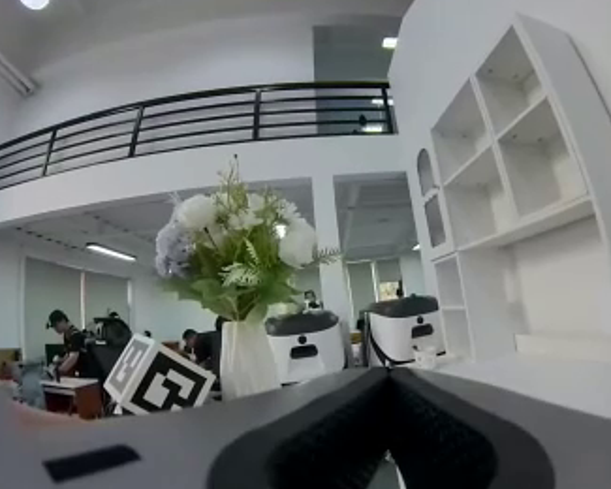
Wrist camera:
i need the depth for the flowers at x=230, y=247 0.33 meters
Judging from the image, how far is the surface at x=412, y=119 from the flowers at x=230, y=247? 2.42 meters
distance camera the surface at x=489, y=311 1.03 meters
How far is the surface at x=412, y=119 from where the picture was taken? 2.24 meters
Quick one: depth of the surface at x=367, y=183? 2.90 meters
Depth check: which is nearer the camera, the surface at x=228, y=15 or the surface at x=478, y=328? The surface at x=478, y=328
